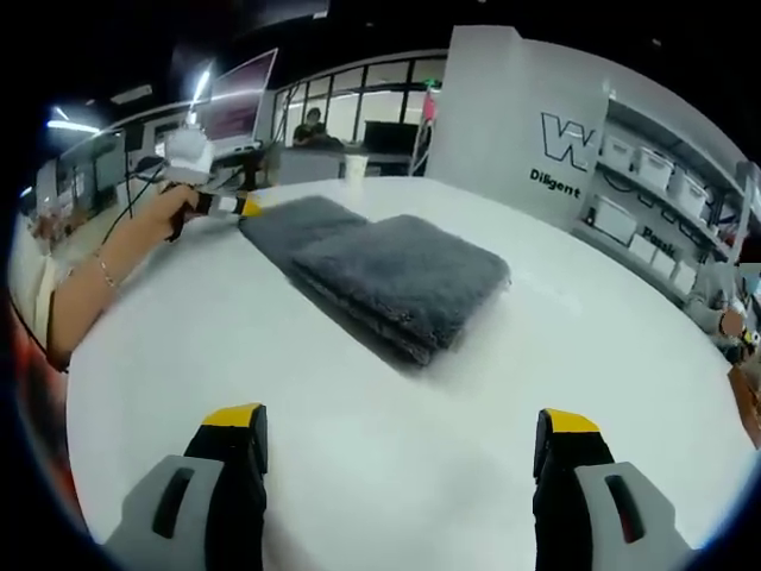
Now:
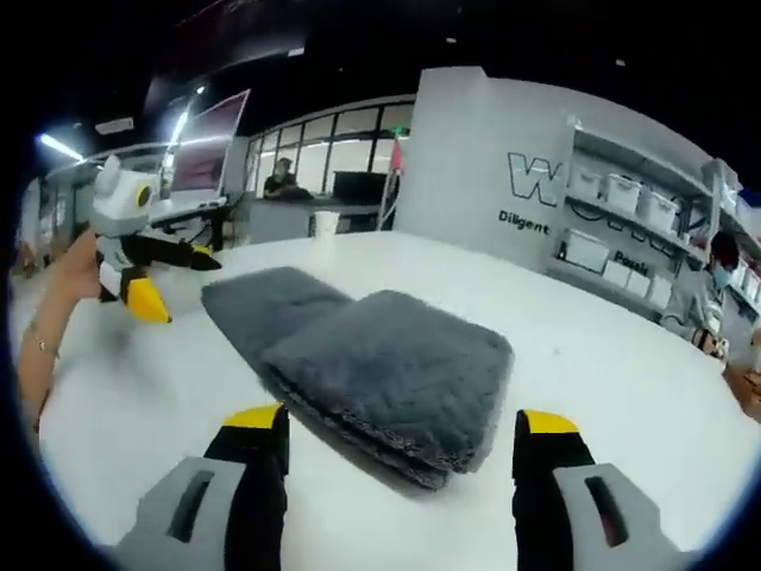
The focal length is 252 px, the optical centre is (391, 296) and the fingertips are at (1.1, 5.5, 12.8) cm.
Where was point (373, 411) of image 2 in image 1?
[379, 289]
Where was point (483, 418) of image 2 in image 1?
[471, 309]
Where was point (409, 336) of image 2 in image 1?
[419, 247]
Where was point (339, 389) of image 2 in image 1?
[354, 277]
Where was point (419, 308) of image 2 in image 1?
[431, 230]
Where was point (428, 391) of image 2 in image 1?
[426, 283]
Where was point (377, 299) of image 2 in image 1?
[396, 220]
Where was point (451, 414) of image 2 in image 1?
[442, 299]
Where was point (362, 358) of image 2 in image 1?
[376, 257]
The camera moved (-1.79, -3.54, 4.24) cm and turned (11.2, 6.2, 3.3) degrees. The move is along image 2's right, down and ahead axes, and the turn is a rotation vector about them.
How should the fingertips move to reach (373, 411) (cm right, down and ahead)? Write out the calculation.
Match in image 1: (379, 289)
Lens distortion: too large to triangulate
Depth by eye ≈ 13.9 cm
Right of the camera ≈ -1.1 cm
Down from the camera ≈ 6.8 cm
From the fingertips = (right, down, depth) − fingertips = (-1.1, 6.8, 13.9) − (1.1, 5.5, 12.8) = (-2.2, 1.3, 1.1) cm
Would closing now pinch that exact spot? maybe
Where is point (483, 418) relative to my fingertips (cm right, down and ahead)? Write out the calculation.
Match in image 1: (471, 309)
Lens distortion: too large to triangulate
Depth by eye ≈ 13.8 cm
Right of the camera ≈ 5.8 cm
Down from the camera ≈ 7.7 cm
From the fingertips = (right, down, depth) − fingertips = (5.8, 7.7, 13.8) − (1.1, 5.5, 12.8) = (4.7, 2.2, 1.0) cm
Would closing now pinch that exact spot? no
